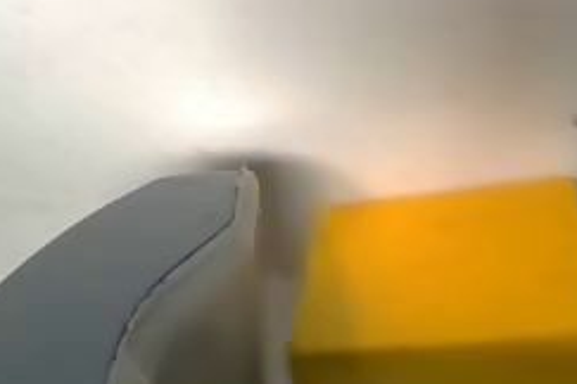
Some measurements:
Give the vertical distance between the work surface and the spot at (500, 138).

0.0 inches.

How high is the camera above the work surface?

5.2 inches.

